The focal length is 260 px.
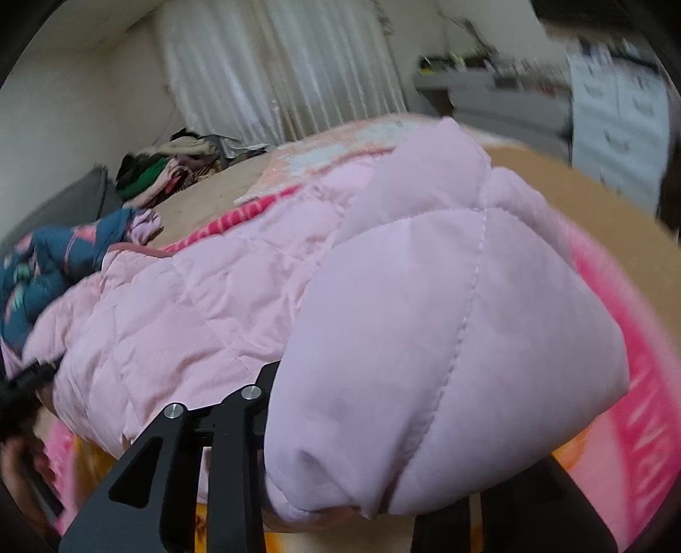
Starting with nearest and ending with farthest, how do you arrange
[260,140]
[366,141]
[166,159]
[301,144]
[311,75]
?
[366,141] < [301,144] < [166,159] < [311,75] < [260,140]

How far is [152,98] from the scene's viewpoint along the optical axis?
169.0 cm

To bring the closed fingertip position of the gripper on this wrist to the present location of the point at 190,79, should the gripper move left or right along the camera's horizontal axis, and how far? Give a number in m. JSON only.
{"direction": "left", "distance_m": 1.422}

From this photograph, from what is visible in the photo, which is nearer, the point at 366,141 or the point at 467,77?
the point at 366,141

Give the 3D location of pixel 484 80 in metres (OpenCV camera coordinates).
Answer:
(1.050, -1.436, 1.247)

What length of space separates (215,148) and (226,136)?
0.25 m

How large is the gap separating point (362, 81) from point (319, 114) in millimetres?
551

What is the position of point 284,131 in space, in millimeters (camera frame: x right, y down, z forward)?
(-503, -1379, 2121)

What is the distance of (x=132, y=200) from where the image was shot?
149.4 centimetres

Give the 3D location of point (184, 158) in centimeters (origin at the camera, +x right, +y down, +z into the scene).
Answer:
(-124.3, -97.6, 168.0)

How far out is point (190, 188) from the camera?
1.38 meters

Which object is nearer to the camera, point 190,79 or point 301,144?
point 301,144

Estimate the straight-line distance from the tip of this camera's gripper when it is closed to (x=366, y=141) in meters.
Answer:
0.87

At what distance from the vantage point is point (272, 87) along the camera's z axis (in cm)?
185.5

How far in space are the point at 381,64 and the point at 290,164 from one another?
1962mm

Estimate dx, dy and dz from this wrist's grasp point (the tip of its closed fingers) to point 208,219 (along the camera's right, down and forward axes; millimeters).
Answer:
(-392, -218, 574)

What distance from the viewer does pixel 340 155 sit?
754 millimetres

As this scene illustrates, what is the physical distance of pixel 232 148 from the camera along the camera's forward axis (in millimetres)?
2167

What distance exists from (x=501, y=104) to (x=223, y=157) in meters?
2.32

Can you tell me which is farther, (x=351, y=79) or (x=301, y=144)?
(x=351, y=79)

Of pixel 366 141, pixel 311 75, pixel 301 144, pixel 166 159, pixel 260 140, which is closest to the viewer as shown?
pixel 366 141

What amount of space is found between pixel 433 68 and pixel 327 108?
1135 millimetres

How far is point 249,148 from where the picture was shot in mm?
2158

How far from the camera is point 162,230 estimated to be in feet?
2.82

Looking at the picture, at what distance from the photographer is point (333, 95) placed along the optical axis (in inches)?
79.75

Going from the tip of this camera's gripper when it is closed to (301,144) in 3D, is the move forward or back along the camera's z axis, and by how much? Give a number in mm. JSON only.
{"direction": "forward", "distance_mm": 1047}

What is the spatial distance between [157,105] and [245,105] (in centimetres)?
102.9
